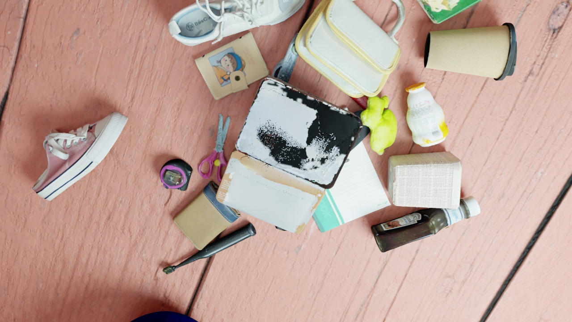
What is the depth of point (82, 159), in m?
0.710
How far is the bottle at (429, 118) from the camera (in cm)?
72.3
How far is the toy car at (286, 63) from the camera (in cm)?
71.9
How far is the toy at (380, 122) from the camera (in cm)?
73.3
